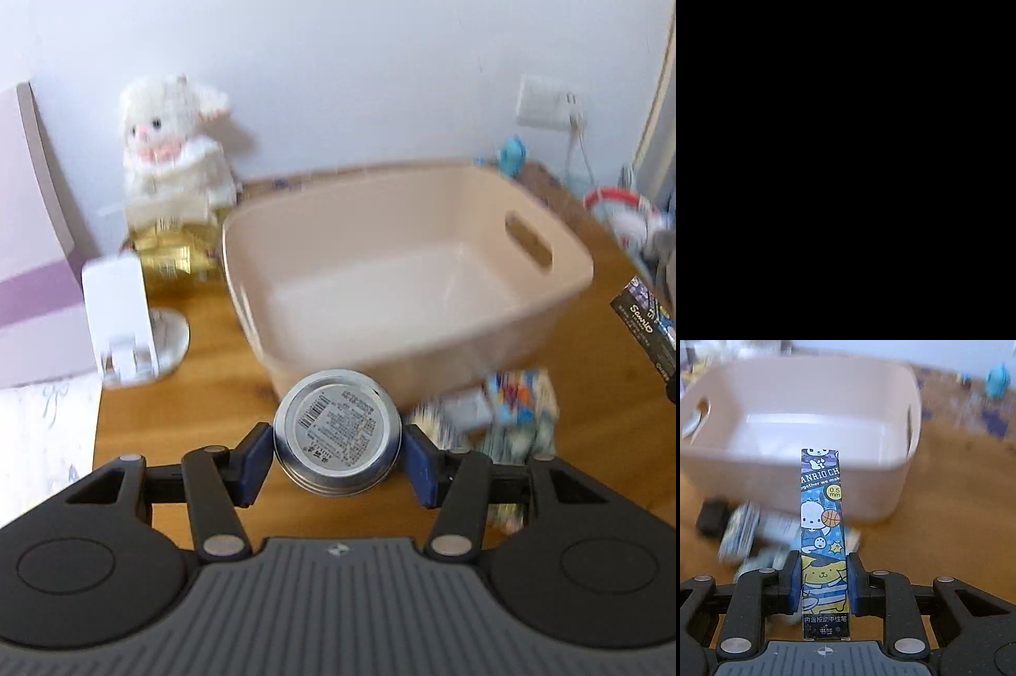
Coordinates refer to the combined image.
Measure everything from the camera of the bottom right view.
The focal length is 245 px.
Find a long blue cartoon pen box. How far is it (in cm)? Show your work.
Pixel: (822, 529)
Endpoints: (800, 545), (845, 544)
Size in the image = √((845 - 800)² + (545 - 544)²) = 45 px
Real size ≈ 2.2 cm
Depth = focal length · real size / size in the image = 245 · 2.2 / 45 = 12.0 cm
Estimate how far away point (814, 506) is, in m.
0.131
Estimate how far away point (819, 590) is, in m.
0.107
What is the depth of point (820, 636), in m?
0.097
